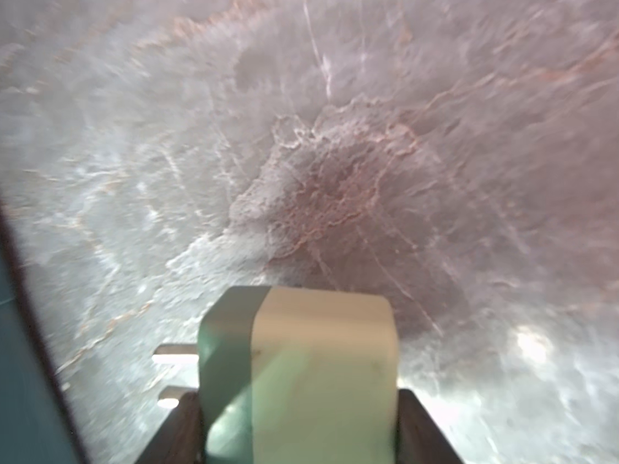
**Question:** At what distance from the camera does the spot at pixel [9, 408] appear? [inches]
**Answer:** 5.3

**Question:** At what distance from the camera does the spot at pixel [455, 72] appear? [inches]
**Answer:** 4.4

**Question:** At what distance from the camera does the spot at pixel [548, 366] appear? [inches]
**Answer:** 4.8

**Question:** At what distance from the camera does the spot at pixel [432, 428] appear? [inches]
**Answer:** 2.9

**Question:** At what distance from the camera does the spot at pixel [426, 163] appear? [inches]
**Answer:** 4.6

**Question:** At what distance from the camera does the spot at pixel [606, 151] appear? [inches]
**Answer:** 4.3

